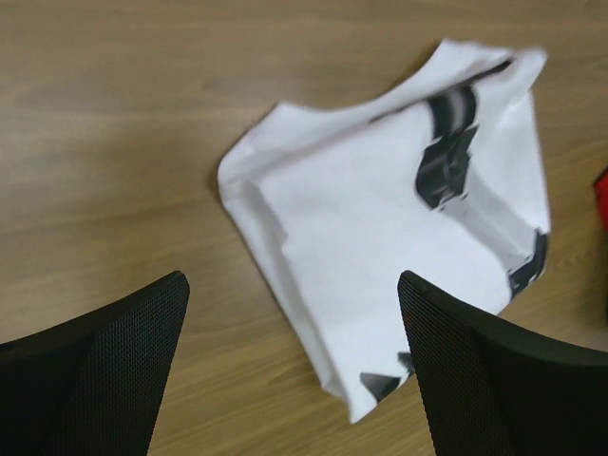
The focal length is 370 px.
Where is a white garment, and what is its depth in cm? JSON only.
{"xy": [326, 206], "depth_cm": 24.2}
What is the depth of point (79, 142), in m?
0.20
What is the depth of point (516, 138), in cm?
29.5
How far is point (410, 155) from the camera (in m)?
0.26
